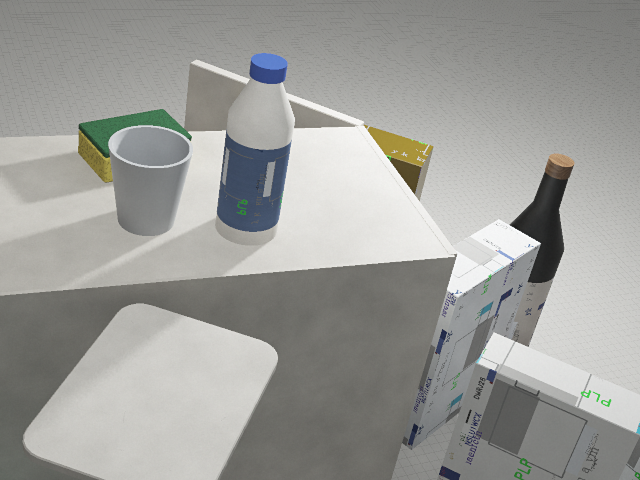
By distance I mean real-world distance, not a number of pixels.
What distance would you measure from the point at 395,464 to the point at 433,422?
0.095 meters

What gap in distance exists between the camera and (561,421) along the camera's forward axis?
2.951 ft

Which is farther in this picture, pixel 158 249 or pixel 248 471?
pixel 248 471

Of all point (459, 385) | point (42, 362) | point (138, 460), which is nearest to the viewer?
point (138, 460)

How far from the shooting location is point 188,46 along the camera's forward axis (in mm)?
1930

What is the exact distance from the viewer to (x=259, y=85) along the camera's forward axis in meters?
0.790

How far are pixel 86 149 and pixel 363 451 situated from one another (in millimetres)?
421

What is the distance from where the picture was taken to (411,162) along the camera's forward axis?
4.079 feet

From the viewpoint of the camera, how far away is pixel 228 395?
0.724 meters

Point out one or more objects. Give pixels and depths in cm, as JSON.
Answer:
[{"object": "cup", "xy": [148, 186], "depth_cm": 81.0}]

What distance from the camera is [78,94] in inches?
66.86

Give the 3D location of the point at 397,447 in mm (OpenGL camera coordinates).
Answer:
(83, -222, -1041)

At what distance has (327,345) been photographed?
911 millimetres

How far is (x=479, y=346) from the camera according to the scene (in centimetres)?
112.7

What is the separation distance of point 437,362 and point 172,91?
2.974ft

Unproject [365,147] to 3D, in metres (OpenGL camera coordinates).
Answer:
(0.049, 0.099, -1.042)

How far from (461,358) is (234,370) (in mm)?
421
